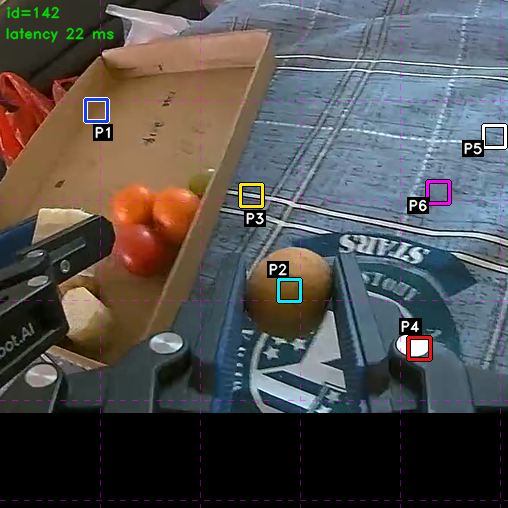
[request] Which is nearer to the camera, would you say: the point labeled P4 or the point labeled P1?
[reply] the point labeled P4
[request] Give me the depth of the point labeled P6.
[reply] 223 mm
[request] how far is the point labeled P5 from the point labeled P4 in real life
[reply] 209 mm
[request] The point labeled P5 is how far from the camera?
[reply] 229 mm
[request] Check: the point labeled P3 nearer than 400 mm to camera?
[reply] yes
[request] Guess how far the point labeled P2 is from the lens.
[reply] 108 mm
